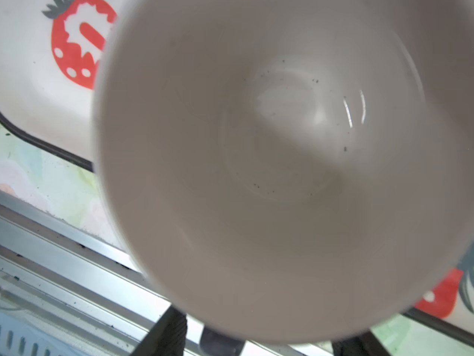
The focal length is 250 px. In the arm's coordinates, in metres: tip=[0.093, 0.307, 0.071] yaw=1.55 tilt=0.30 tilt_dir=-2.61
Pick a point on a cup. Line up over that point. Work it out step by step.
Cup: at (294, 137)
Going straight down, the gripper lands at: (271, 238)
Offset right in the image ≈ 0.013 m
Offset up in the image ≈ 0.057 m
Image right, in the arm's axes = (cos(yaw), sin(yaw)) = (cos(1.55), sin(1.55)) = (0.021, 1.000)
Image up, in the arm's axes = (-sin(yaw), cos(yaw)) = (-1.000, 0.021)
Move = offset right × image right + offset up × image up = 0.013 × (0.021, 1.000) + 0.057 × (-1.000, 0.021) = (-0.057, 0.014) m
Goal = tip + move = (0.093, 0.307) + (-0.057, 0.014) = (0.036, 0.321) m
Distance to move = √((-0.057)² + 0.014²) = 0.059 m
Lined up before moving (within 0.02 m)? 0.059 ≥ 0.02, so no
